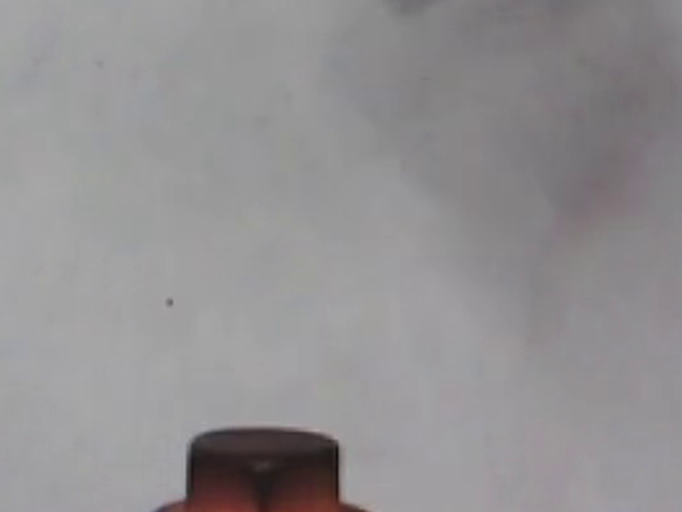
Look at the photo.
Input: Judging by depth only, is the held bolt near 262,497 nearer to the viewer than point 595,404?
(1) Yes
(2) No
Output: 1
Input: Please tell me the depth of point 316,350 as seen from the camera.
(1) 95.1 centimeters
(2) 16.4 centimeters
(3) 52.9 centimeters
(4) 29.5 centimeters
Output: 4
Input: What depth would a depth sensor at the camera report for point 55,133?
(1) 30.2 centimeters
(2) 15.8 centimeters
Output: 1
